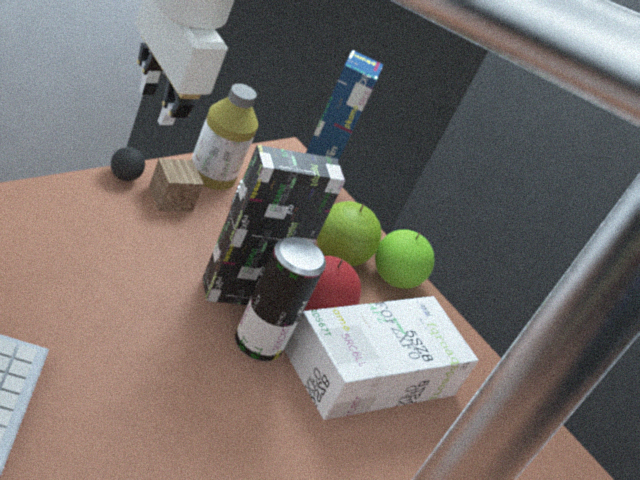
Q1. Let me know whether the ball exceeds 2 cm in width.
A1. yes

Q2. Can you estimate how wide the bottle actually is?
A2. about 5.7 cm

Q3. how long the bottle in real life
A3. about 13.3 cm

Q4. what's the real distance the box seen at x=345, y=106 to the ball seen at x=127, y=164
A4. about 27.0 cm

